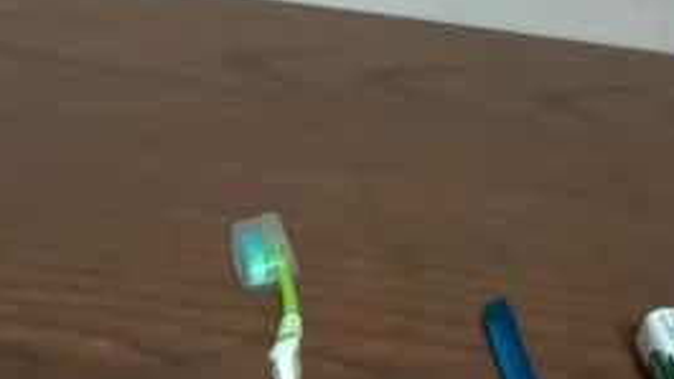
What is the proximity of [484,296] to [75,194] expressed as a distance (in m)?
0.191

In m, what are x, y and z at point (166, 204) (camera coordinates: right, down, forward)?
(-0.076, 0.007, 0.399)

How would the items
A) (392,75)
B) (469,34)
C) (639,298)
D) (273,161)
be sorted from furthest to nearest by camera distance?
(469,34)
(392,75)
(273,161)
(639,298)

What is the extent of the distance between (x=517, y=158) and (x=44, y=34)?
29.0 cm

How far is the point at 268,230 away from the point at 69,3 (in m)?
0.270

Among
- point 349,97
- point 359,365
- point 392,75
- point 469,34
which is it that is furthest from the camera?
point 469,34

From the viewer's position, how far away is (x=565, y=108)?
525 mm

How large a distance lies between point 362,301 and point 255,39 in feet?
0.813

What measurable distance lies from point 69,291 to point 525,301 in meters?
0.189

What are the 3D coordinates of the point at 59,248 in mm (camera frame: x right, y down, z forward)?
(-113, 24, 367)

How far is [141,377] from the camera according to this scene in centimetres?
31.4

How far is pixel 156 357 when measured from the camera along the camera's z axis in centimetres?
32.3

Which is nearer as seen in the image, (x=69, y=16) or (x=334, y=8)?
(x=69, y=16)

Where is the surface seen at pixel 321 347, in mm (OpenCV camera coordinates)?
(-5, 62, 335)

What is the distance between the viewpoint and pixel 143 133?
1.458 ft

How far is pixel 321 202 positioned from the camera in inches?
16.27

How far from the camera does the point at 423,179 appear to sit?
0.437m

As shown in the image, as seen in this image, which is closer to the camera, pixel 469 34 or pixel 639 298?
pixel 639 298

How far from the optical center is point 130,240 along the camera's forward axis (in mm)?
376

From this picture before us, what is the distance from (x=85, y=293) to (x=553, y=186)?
0.243 metres

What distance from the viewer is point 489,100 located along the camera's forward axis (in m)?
0.519

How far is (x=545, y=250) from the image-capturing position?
398mm
